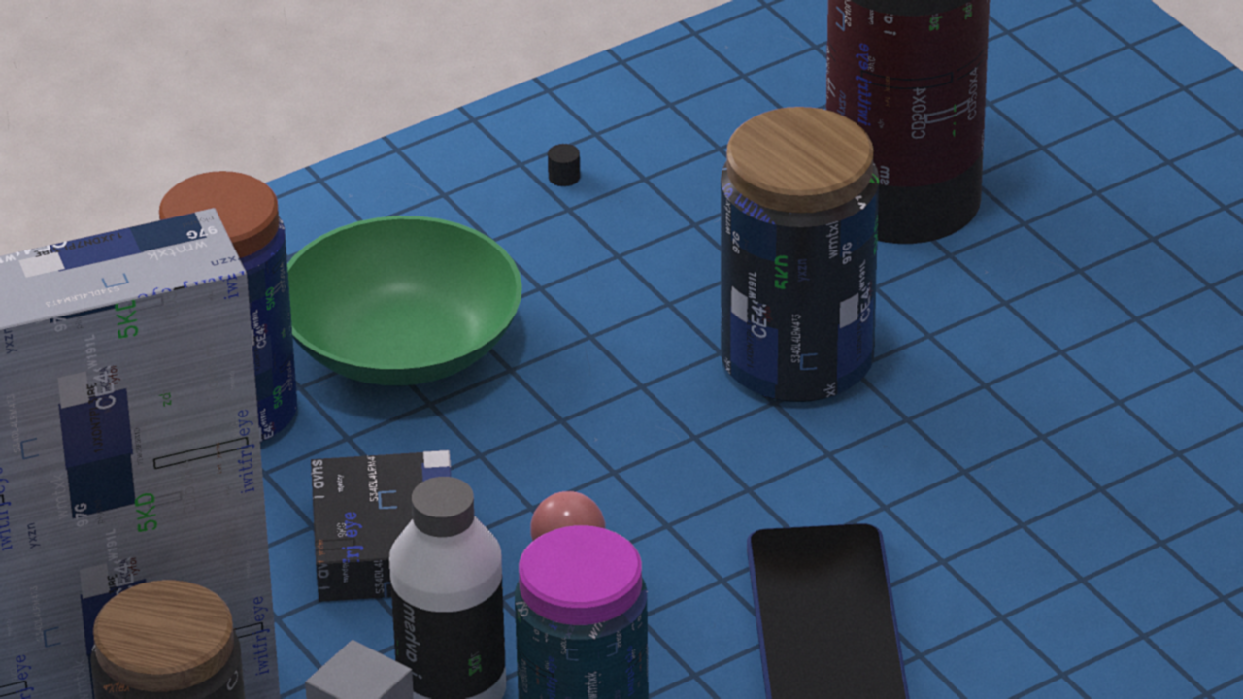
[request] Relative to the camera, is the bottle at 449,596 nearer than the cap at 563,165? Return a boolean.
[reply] true
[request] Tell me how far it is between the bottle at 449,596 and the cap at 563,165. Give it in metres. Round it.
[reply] 0.4
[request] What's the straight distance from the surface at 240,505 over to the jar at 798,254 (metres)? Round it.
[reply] 0.4
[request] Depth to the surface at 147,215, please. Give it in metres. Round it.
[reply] 4.1
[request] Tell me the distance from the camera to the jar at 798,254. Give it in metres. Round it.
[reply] 2.5
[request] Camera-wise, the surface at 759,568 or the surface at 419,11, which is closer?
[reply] surface at 759,568
